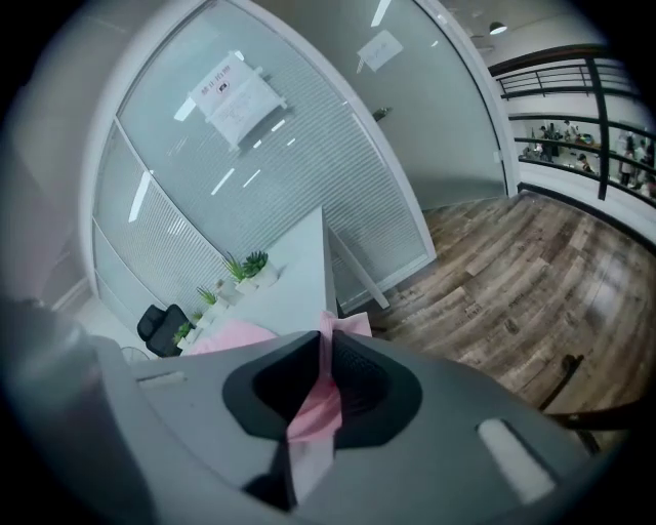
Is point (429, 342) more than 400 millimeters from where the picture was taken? yes
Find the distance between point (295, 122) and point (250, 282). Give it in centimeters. 72.9 centimeters
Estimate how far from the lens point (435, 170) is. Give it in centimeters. 104.7 centimeters
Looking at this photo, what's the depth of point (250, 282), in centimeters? 41.1 centimeters
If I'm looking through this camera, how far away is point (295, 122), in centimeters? 58.8 centimeters
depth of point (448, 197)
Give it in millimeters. 1153 millimeters
